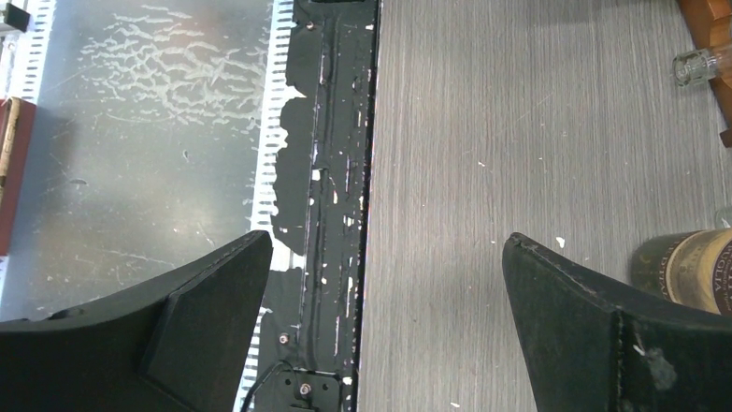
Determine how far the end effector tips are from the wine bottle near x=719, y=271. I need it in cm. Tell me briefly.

The gap is 20.4cm.

